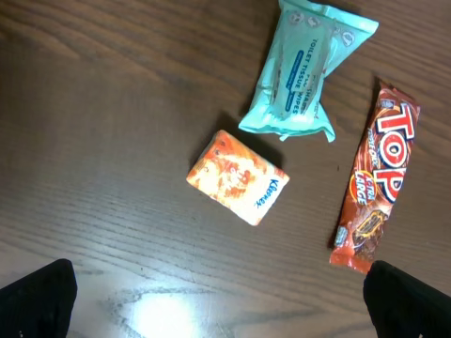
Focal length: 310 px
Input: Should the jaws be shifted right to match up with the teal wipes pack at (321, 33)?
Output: yes
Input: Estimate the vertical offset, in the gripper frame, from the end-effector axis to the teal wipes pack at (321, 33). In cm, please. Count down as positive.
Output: -6.4
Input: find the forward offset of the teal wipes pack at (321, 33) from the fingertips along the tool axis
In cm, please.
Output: 19.6
